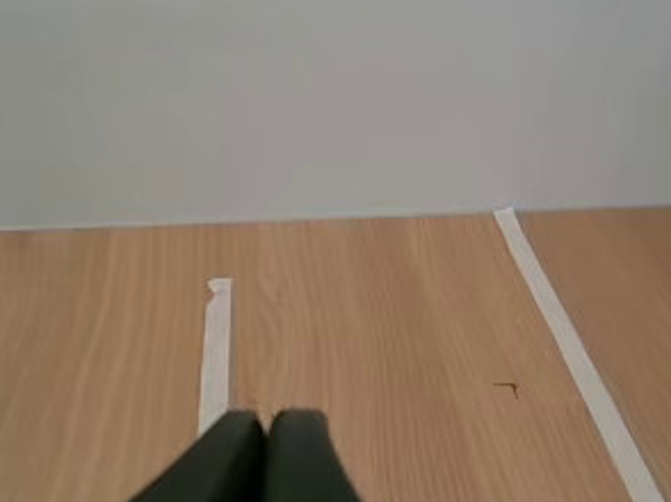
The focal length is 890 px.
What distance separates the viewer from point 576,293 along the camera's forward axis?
450 millimetres

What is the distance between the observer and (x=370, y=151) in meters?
0.491

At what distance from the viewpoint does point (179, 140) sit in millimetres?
479

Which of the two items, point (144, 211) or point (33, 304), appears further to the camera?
point (144, 211)

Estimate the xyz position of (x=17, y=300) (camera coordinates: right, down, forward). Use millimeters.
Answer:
(-156, 24, 443)

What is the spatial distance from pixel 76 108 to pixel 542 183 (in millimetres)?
263

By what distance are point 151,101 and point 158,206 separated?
0.064m

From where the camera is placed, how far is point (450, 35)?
0.458 metres

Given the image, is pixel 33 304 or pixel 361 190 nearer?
pixel 33 304

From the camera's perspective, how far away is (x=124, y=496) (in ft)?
1.107

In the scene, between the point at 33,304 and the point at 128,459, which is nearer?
the point at 128,459

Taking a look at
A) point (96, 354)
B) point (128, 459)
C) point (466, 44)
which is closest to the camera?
point (128, 459)

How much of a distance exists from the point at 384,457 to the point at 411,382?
0.154 ft

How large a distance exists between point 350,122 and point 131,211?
133 mm

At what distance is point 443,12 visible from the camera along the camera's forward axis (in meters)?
0.451

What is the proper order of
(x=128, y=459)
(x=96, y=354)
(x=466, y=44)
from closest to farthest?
(x=128, y=459) < (x=96, y=354) < (x=466, y=44)

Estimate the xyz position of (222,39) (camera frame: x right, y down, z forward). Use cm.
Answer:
(-5.7, -10.8, 45.0)

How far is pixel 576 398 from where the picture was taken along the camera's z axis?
38.3 centimetres

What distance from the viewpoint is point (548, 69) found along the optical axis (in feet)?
1.553

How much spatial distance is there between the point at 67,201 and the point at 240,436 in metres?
0.413

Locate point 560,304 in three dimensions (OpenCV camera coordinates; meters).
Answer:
(0.113, 0.027, 0.440)

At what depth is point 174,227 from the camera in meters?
0.502

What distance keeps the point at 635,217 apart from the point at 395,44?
17.9 cm
